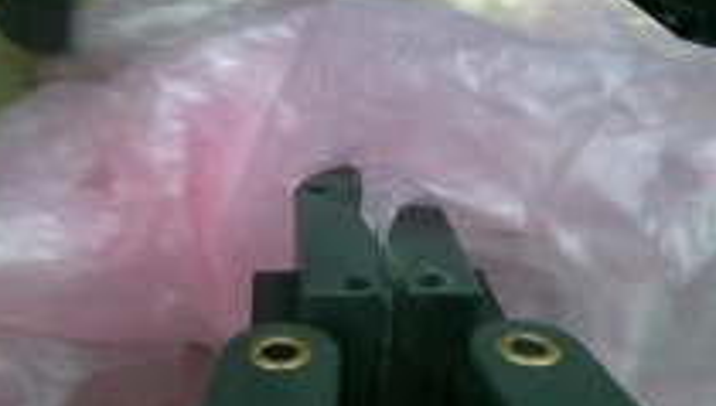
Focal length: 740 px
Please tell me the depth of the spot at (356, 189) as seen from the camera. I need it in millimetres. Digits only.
113
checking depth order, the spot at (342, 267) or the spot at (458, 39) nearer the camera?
spot at (342, 267)
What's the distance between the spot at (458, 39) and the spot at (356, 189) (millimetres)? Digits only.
57
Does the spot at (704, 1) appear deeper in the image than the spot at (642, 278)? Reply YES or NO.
YES
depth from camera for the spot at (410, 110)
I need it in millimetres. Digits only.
139
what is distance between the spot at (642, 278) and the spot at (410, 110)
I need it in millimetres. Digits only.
51
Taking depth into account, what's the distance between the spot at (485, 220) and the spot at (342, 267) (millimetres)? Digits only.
44
